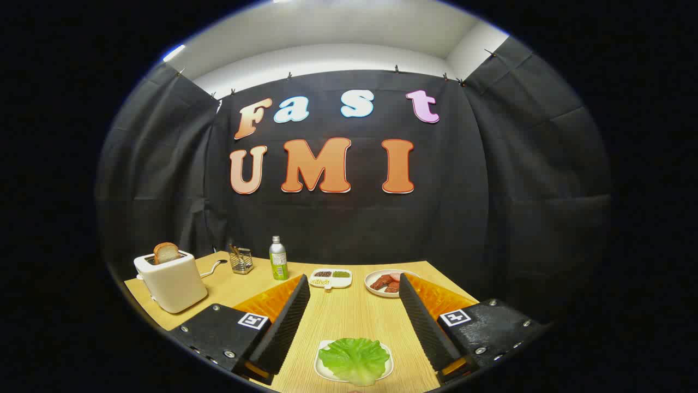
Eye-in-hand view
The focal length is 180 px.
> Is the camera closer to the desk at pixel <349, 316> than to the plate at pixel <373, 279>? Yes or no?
yes
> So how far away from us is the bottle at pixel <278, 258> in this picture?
596 mm
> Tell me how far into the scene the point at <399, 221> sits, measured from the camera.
860 mm
